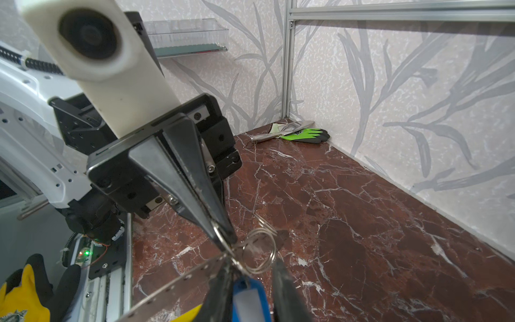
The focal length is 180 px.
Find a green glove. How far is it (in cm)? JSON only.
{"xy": [310, 135], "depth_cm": 72.0}
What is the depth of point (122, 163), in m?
0.119
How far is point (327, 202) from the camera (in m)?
0.502
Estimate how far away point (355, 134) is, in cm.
64.1
